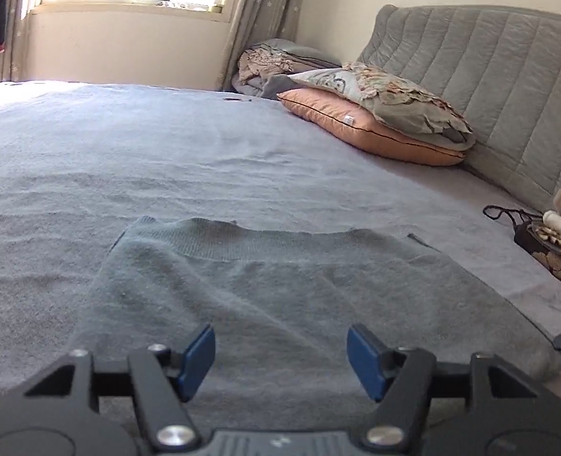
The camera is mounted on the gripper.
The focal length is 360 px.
The spot at (151, 234) vs the spot at (353, 68): is the first one farther from the camera?
no
Compute the norm of the vector from the spot at (151, 234) to the spot at (258, 89). Use a full sentence.
The actual distance between the spot at (151, 234) and the spot at (258, 89) is close to 1.926 m.
distance from camera to the spot at (550, 135)? Use a full sentence.
The estimated depth of the spot at (550, 135) from the camera is 0.787 m.
Judge whether the spot at (79, 80) lies more than 1.1 m away from the camera.
yes
For the spot at (258, 89) and the spot at (16, 252), whose distance to the camera is larger? Use a full sentence.
Of the spot at (258, 89) and the spot at (16, 252), the one farther from the camera is the spot at (258, 89).
How much is the distance from the spot at (550, 135) to the spot at (353, 68)? Use a full sentence.
Measured in 3D, the distance from the spot at (550, 135) to the spot at (353, 68) is 0.638 m.
From the camera, how far is the spot at (279, 90)? Use a full sentence.
The range from the camera to the spot at (279, 90) is 1.896 m.
